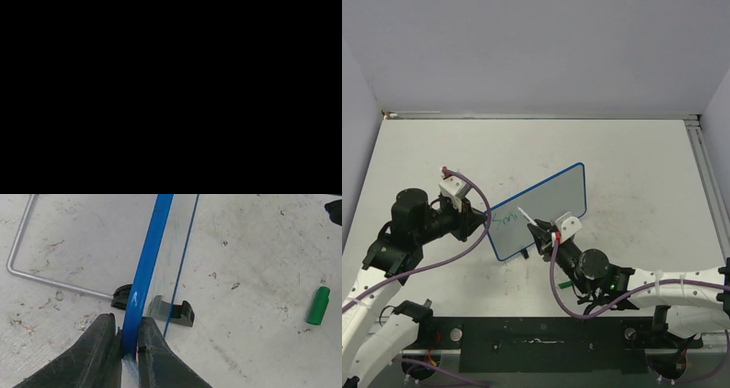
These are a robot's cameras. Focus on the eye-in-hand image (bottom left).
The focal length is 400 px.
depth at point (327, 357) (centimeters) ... 39
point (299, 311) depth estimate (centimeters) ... 40
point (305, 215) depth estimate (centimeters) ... 43
